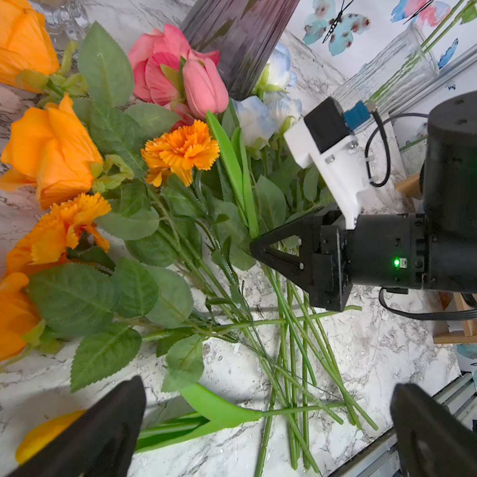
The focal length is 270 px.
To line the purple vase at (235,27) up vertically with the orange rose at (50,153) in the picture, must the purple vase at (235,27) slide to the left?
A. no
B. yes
B
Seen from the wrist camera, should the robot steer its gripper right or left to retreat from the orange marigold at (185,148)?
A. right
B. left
A
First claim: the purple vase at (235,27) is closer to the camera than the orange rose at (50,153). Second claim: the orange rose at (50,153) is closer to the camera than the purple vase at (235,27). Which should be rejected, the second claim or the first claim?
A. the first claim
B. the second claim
A
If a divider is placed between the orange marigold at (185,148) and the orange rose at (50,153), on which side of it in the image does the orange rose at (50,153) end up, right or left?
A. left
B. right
A
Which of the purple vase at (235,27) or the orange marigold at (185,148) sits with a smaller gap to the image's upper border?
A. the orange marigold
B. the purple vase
B
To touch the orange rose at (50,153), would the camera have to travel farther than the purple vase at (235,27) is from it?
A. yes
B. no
B
